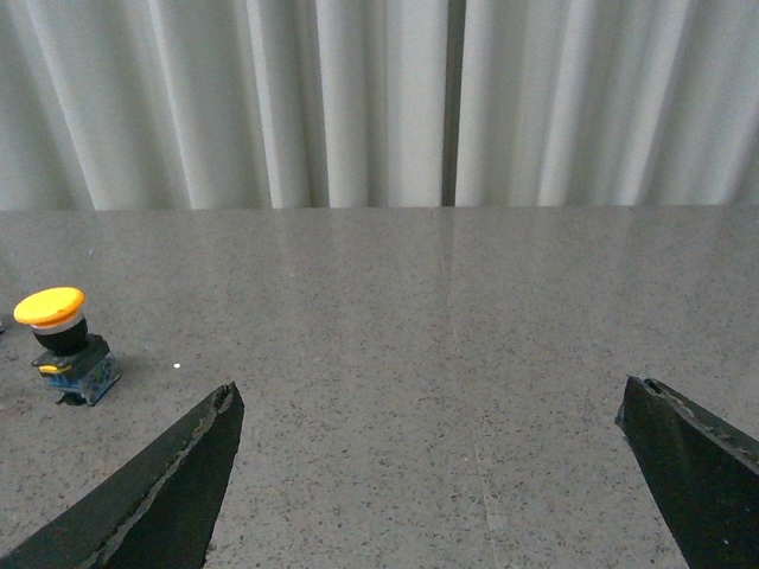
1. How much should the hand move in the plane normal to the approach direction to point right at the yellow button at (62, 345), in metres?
left: 0.216 m; down: 0.115 m
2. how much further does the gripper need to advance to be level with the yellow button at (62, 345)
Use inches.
6.7 in
